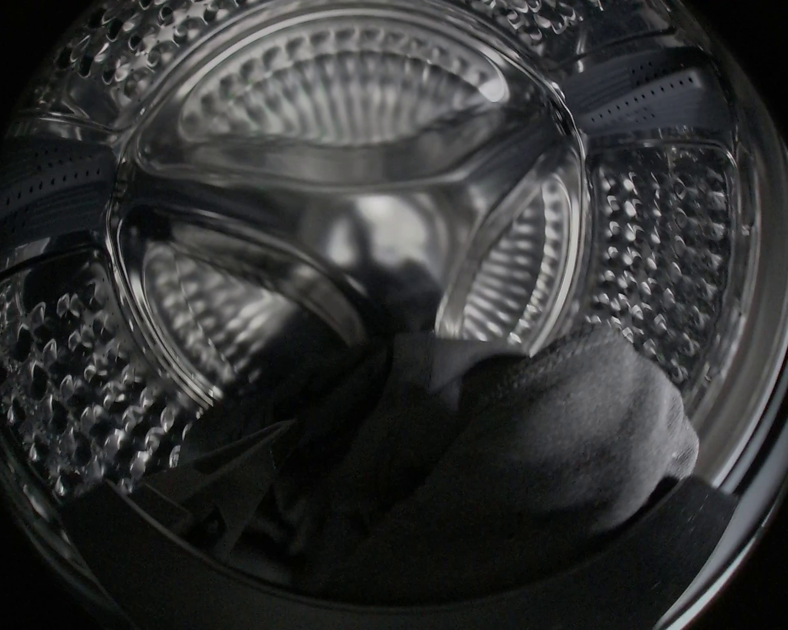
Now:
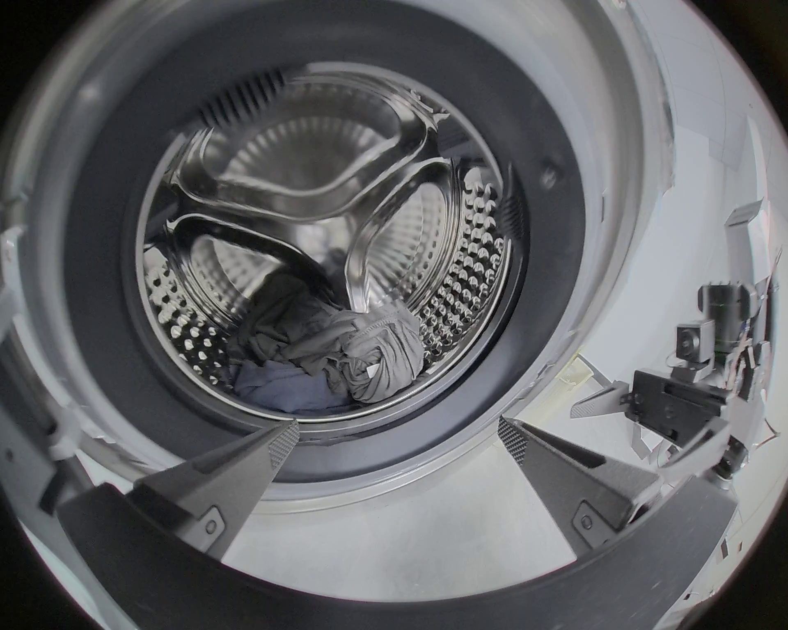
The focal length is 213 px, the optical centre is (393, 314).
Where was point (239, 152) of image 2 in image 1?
[240, 89]
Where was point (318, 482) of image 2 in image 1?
out of view
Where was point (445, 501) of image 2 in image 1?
out of view
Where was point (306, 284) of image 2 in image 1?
[347, 350]
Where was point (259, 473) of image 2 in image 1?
moved
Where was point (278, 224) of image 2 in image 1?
[293, 213]
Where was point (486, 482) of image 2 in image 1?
out of view
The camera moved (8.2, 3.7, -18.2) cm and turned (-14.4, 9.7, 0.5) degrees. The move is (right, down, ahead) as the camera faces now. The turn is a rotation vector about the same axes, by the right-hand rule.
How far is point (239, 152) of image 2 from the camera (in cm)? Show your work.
Match in image 1: (240, 89)
Lens distortion: too large to triangulate
Depth by eye ~ 20.4 cm
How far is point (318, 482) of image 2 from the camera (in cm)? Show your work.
Match in image 1: out of view, so can't triangulate
Depth by eye ~ 16.4 cm
